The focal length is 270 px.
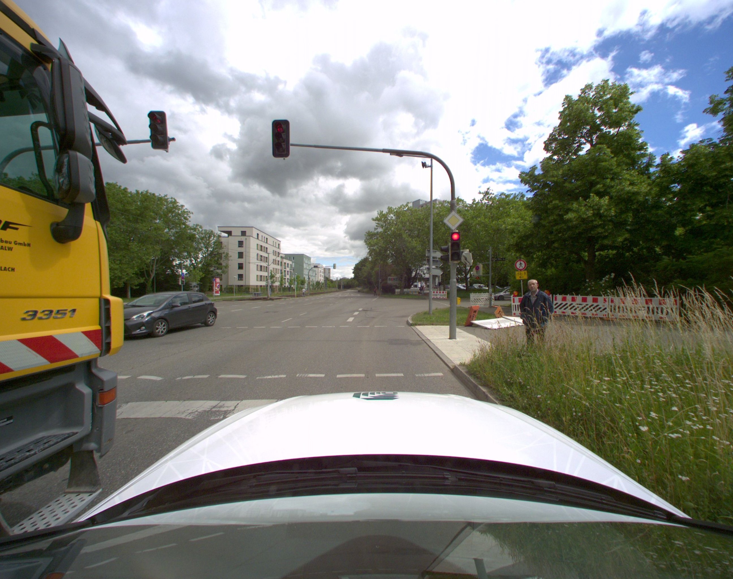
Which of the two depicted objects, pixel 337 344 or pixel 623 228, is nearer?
pixel 337 344

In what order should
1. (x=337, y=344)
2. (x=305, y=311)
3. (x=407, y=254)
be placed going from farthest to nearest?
(x=407, y=254) > (x=305, y=311) > (x=337, y=344)

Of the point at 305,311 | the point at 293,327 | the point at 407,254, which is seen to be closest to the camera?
the point at 293,327

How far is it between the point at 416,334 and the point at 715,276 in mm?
11739

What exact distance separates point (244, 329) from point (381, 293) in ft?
136

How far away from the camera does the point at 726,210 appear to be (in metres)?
10.3

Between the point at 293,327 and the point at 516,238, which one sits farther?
the point at 516,238

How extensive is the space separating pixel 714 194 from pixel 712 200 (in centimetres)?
122

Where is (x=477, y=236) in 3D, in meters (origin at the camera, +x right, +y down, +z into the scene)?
(13.33, -6.37, 34.51)

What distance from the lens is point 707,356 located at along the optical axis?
3159 millimetres

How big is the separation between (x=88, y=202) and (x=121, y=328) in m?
0.76

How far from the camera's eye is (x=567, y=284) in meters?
17.4

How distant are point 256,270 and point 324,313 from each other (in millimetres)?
67203

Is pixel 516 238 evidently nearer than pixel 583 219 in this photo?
No

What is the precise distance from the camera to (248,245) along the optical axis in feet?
235

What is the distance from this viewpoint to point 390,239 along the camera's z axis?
4250cm

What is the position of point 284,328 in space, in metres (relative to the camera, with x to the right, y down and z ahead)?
(-3.35, 1.55, 10.50)

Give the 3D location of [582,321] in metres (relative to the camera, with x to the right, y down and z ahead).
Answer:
(2.84, 0.44, 3.69)

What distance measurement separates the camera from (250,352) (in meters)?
6.74

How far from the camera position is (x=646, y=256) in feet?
47.4

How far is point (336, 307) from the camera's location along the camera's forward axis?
21.7 m

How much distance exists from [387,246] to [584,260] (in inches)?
1138

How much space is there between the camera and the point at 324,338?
27.7 feet
